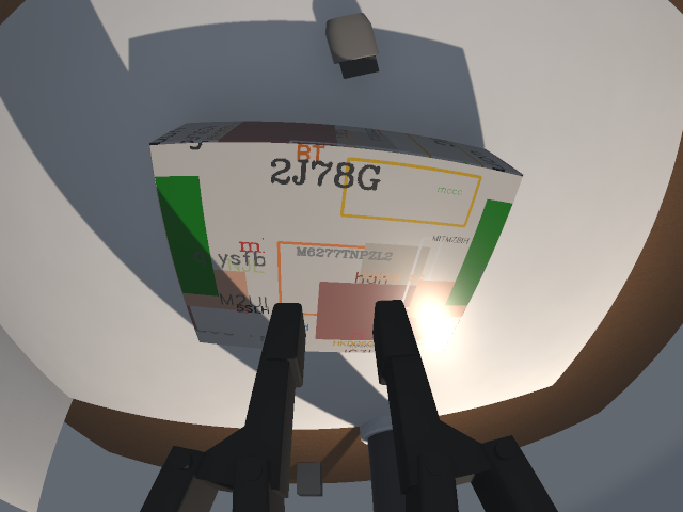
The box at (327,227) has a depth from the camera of 13.4 cm.
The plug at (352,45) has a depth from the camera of 11.0 cm.
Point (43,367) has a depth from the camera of 31.3 cm.
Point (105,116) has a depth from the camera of 12.6 cm.
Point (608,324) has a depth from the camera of 146.7 cm.
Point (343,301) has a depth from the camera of 16.3 cm.
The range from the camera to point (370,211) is 13.0 cm.
